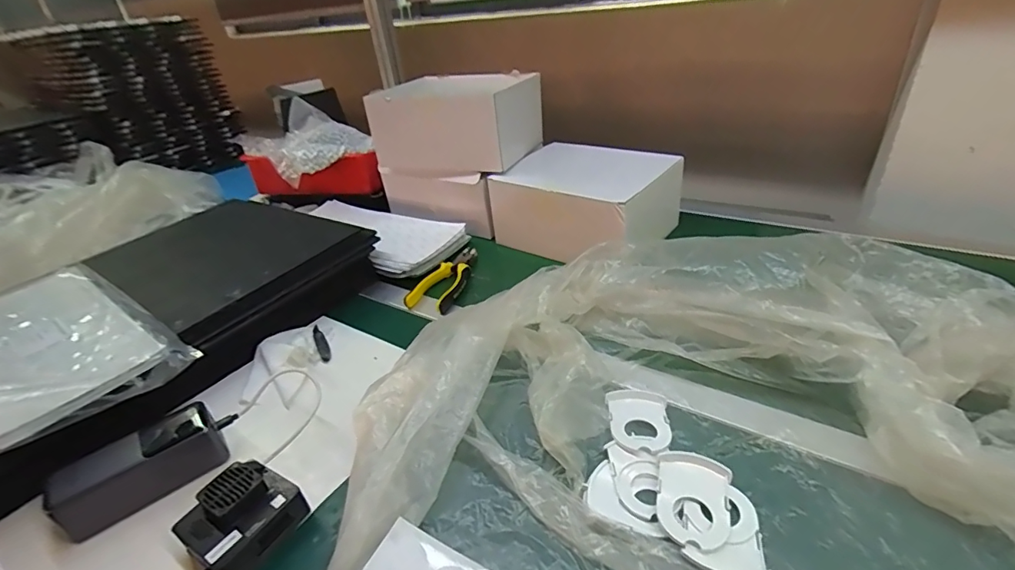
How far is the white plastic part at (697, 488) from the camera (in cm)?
38.6
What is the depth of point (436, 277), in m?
0.71
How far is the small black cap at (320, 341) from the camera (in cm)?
62.3
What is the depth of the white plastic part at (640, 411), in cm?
45.8
